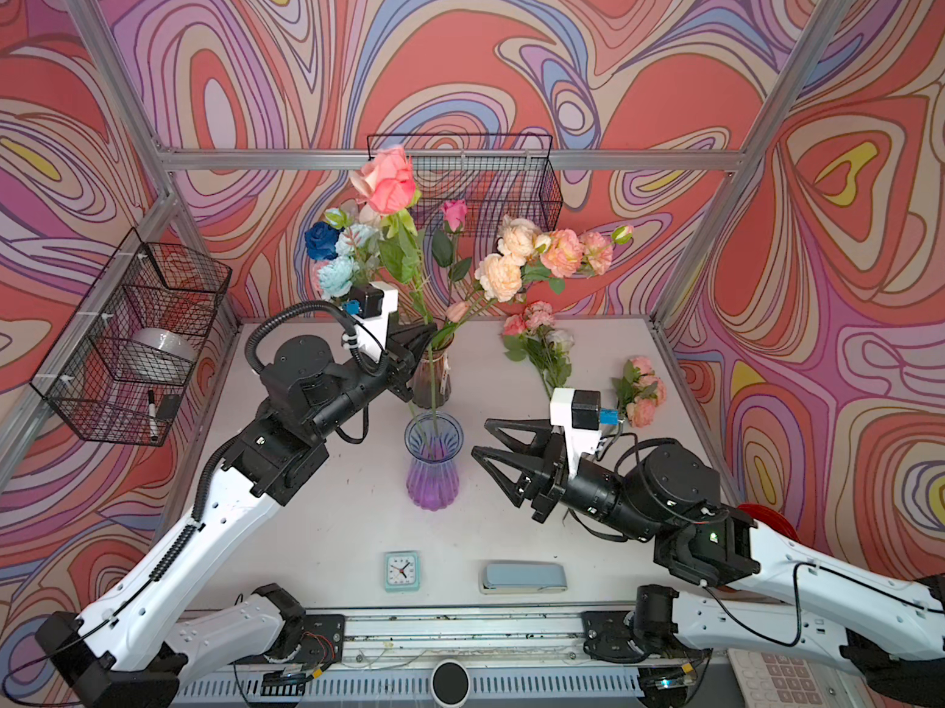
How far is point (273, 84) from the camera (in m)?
0.84
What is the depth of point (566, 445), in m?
0.45
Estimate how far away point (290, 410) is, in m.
0.44
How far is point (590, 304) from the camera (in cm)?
127.3
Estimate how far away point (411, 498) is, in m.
0.88
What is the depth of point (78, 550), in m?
0.71
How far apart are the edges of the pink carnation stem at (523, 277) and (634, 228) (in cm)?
18.7
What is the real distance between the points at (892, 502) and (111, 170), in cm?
136.6
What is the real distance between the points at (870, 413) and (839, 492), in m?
0.14
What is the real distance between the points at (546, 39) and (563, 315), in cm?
67.9
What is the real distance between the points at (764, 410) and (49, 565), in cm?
126.6
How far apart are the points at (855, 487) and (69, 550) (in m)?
1.23
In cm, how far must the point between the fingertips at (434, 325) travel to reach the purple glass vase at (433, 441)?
29.6
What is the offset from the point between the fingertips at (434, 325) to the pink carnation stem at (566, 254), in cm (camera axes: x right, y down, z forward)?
21.1, -12.1, 11.3
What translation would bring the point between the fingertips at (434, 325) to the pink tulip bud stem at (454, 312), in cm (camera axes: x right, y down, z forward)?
4.2, -4.4, 24.0
